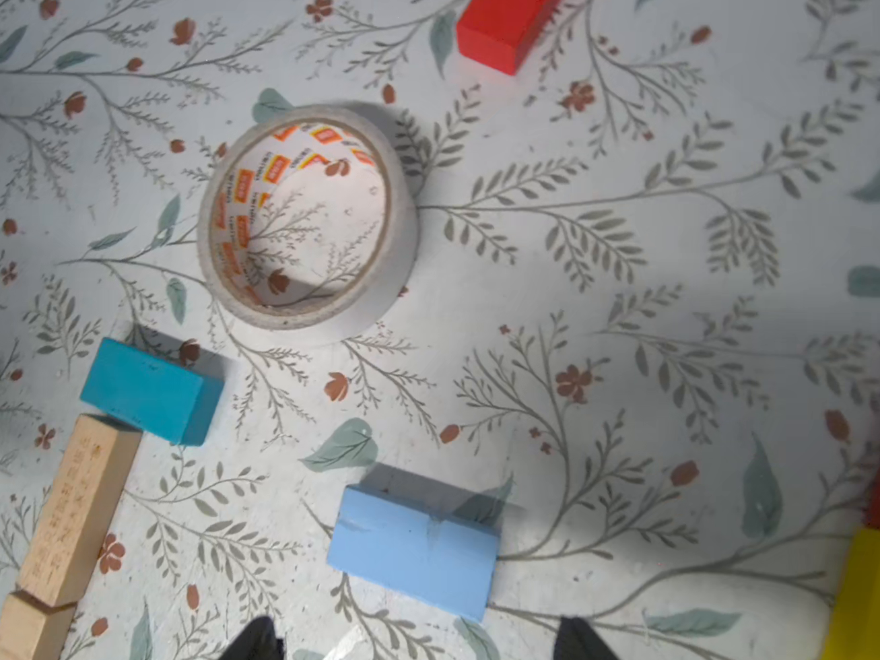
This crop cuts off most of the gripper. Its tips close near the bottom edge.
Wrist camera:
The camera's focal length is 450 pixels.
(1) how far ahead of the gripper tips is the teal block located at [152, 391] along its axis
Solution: 115 millimetres
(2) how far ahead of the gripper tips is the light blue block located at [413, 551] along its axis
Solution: 59 millimetres
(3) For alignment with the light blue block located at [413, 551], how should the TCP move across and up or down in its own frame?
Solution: left 4 millimetres, down 36 millimetres
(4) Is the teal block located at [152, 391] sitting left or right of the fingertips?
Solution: left
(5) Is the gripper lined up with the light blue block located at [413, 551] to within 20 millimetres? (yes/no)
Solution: no
